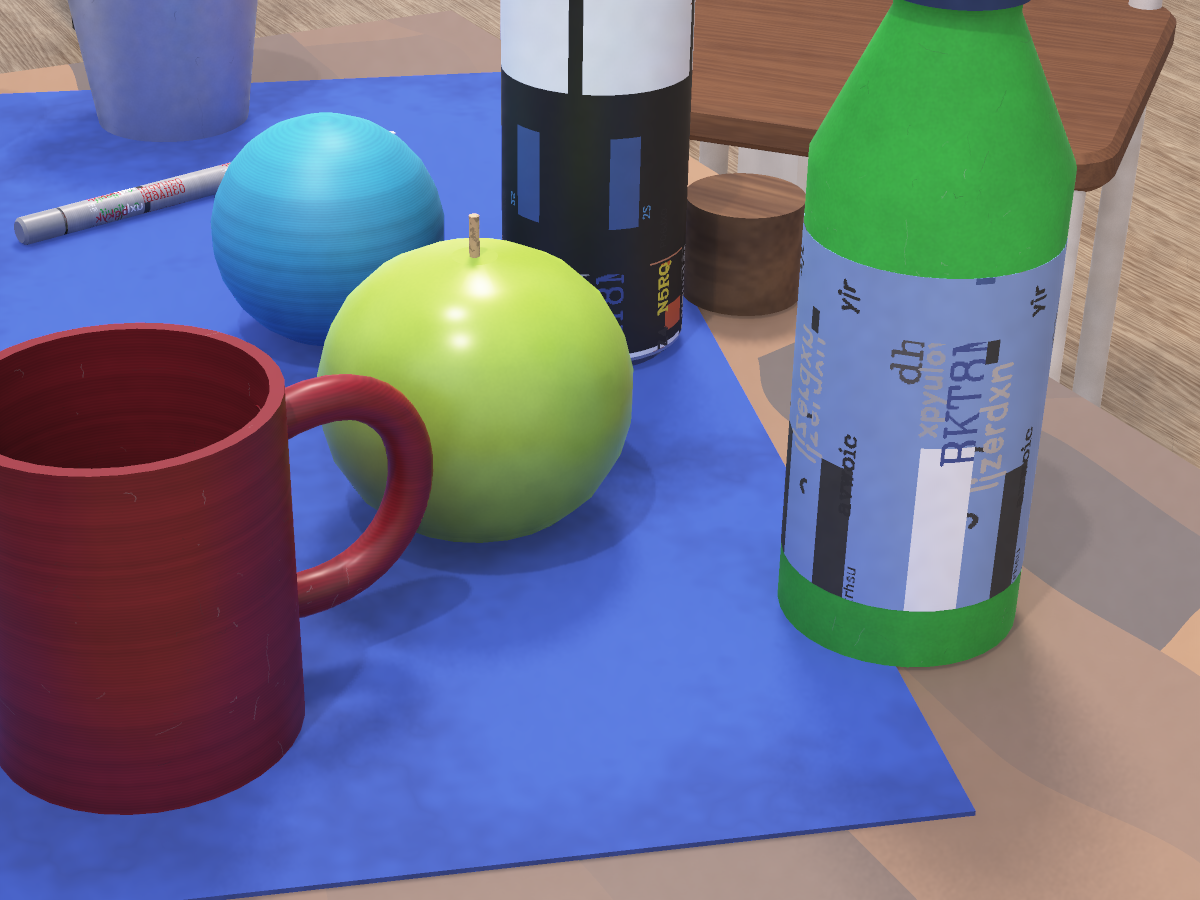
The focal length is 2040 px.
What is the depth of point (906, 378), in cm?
42.4
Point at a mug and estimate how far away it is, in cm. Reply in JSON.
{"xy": [168, 558], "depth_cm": 38.3}
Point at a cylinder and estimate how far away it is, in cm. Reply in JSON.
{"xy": [743, 244], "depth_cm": 60.9}
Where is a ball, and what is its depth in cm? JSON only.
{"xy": [318, 218], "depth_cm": 55.4}
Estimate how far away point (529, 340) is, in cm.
46.3
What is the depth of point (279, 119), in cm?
76.6
